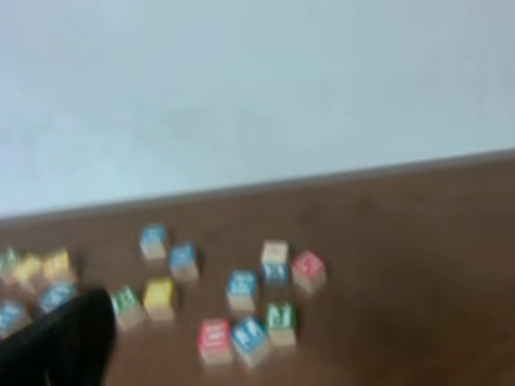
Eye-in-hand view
tool tip to the cube at pixel 214,350, distance please
No need to be exact.
Roughly 14 in
